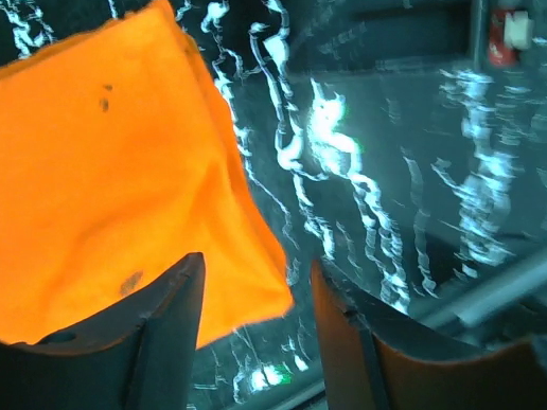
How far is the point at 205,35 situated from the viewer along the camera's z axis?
273 mm

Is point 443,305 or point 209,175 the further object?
point 443,305

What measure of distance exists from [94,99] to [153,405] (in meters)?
0.193

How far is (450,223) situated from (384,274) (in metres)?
0.082

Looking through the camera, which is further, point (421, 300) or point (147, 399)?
point (421, 300)

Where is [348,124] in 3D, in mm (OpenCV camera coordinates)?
(58, -63, 326)

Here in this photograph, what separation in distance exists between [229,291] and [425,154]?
208 mm

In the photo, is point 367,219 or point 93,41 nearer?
point 93,41

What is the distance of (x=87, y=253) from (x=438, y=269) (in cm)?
31.0

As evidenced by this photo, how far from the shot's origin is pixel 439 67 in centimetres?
15.9

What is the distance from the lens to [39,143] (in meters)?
0.221

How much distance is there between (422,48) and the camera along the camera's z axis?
16.1cm

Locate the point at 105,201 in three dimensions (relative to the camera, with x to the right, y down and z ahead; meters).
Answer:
(-0.098, -0.002, 0.238)

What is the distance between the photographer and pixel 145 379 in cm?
7.5

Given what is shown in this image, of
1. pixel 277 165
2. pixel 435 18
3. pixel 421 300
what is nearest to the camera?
pixel 435 18

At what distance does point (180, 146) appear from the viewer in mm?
247

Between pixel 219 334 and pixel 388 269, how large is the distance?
167 mm

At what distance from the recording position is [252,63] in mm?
288

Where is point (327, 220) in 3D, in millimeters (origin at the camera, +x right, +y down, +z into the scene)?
(43, 13, 337)

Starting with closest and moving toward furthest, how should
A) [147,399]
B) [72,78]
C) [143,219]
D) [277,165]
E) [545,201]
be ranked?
[147,399]
[72,78]
[143,219]
[277,165]
[545,201]

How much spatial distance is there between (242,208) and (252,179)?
0.038m

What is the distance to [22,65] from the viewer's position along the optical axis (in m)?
0.221

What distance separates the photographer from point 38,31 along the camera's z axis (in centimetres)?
23.7
